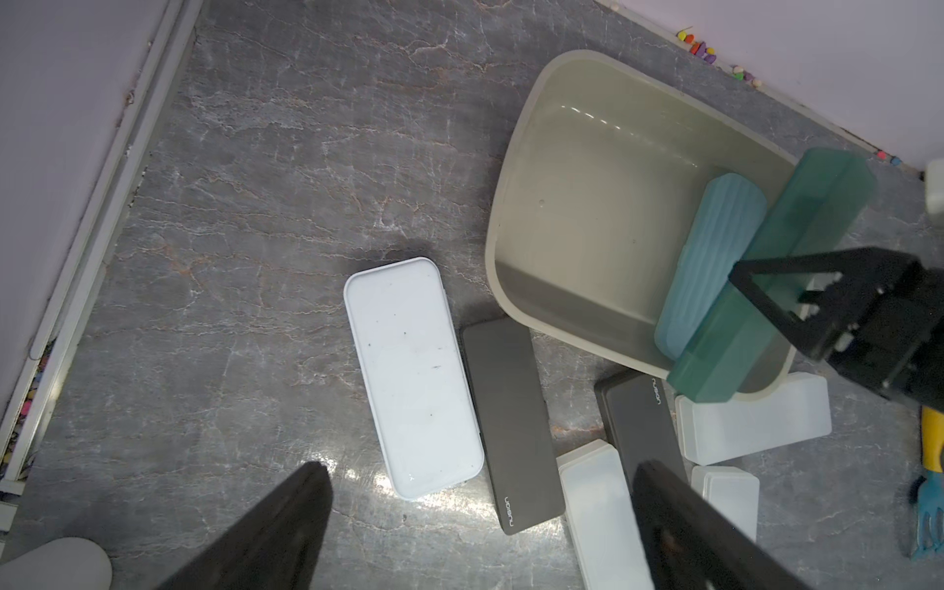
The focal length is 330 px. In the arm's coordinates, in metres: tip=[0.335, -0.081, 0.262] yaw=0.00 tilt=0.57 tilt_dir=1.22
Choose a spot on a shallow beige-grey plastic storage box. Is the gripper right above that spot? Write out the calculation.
Shallow beige-grey plastic storage box: at (617, 148)
Spot straight below the gripper: (424, 362)
Gap right in the image ≈ 0.223 m
Gap up in the image ≈ 0.224 m
Image right, in the arm's axes = (cos(yaw), sin(yaw)) = (cos(0.00), sin(0.00)) = (1.000, 0.000)
Image up, in the arm's axes = (-sin(yaw), cos(yaw)) = (0.000, 1.000)
Move = gap right * image right + gap up * image up = 0.223 * (1.000, 0.000) + 0.224 * (0.000, 1.000) = (0.223, 0.224) m
Goal = tip + move = (0.335, -0.081) + (0.223, 0.224) = (0.558, 0.143) m
Length of the move = sqrt(0.223^2 + 0.224^2) = 0.316 m
Lined up (within 0.02 m)? 0.316 >= 0.02, so no
